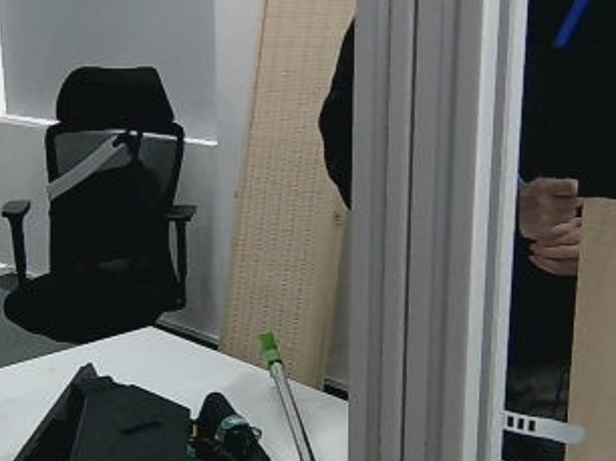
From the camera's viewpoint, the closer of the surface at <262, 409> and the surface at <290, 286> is the surface at <262, 409>.
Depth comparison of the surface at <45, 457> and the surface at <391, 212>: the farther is the surface at <45, 457>.
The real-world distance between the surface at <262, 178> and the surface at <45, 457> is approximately 198.5 cm.
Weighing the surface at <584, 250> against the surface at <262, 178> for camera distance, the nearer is the surface at <584, 250>.
